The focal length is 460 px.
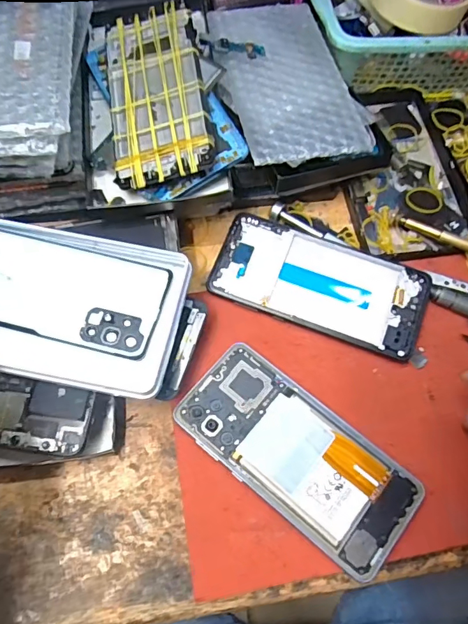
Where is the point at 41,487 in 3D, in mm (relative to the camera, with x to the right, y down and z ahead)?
(-124, 114, 299)

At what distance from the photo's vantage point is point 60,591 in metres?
0.274

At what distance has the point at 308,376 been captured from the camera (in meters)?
0.328

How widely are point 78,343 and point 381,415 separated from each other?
0.686 feet

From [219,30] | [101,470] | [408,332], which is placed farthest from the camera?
[219,30]

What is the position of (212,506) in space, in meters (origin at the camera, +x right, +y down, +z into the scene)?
(-0.013, 0.123, 0.291)

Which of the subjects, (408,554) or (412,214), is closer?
(408,554)

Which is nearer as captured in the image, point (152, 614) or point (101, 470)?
point (152, 614)

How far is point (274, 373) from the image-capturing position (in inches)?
12.67

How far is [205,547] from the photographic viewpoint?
28.1cm

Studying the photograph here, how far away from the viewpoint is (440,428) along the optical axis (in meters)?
0.314

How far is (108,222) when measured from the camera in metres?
0.345

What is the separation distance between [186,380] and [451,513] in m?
0.192

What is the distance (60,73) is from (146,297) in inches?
5.83

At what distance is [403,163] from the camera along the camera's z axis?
40.1 centimetres

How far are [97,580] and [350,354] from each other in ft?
0.721

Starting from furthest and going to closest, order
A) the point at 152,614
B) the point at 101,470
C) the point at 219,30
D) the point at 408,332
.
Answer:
the point at 219,30
the point at 408,332
the point at 101,470
the point at 152,614

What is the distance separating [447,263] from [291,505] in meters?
0.222

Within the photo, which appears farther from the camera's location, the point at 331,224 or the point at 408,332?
the point at 331,224

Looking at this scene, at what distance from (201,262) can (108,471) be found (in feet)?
0.557

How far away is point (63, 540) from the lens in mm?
286

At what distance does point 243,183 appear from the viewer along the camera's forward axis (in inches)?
15.11

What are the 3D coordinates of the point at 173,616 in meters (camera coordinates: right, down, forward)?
(-0.036, 0.180, 0.271)
